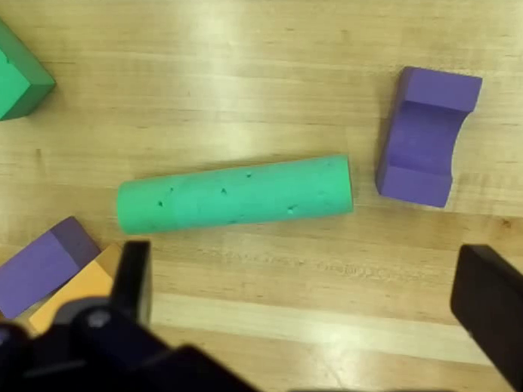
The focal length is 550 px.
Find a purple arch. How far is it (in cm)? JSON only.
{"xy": [429, 136], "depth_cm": 33.0}
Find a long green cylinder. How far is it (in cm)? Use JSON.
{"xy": [236, 195], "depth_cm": 35.4}
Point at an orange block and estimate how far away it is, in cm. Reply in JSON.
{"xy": [82, 289], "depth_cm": 39.2}
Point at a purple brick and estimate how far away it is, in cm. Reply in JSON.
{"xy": [40, 266], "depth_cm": 39.6}
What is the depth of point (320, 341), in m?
0.40
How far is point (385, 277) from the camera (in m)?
0.38
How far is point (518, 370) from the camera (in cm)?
12.9
